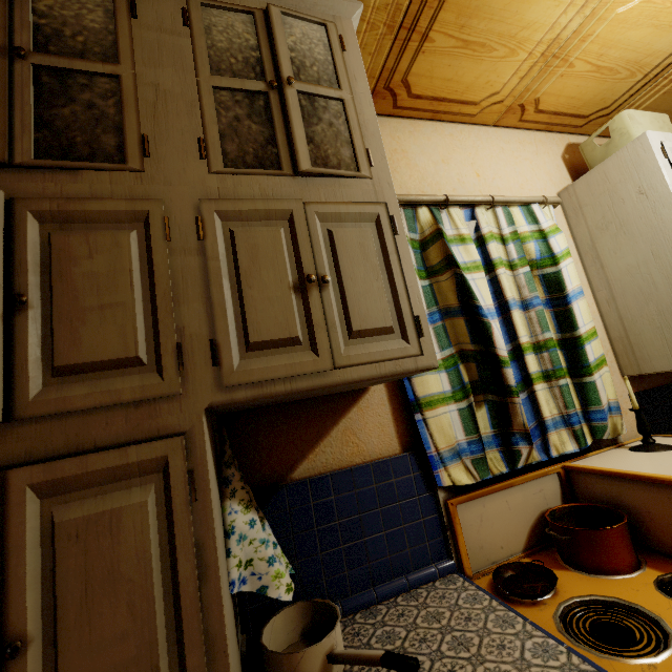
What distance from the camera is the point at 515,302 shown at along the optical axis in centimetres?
161

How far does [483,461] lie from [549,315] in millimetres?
861

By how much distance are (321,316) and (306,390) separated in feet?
0.62

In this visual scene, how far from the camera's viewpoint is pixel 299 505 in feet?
3.88

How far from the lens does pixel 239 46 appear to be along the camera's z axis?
39.9 inches

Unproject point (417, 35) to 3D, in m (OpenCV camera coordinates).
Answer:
(0.34, -1.26, 1.41)

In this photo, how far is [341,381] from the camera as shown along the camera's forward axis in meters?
0.84

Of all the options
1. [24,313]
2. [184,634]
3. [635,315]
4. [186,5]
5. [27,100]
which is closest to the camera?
[184,634]

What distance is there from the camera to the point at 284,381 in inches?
31.5

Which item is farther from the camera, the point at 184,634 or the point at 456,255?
the point at 456,255

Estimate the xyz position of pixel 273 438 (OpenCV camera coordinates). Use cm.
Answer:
(-23, 38, 124)

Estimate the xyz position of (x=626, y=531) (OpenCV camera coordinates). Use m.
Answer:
(1.02, 0.68, 1.17)

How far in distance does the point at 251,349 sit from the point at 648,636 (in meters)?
1.27

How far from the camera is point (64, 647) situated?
568 mm

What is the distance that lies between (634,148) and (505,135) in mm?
650

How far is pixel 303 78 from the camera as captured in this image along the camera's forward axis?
104 cm

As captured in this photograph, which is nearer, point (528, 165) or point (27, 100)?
point (27, 100)

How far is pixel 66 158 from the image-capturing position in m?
0.79

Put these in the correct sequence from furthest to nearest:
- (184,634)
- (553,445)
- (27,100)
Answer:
(553,445)
(27,100)
(184,634)

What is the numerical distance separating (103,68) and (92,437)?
0.91 metres

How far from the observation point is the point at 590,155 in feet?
6.37

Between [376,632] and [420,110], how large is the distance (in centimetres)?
227

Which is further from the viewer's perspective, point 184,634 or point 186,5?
point 186,5
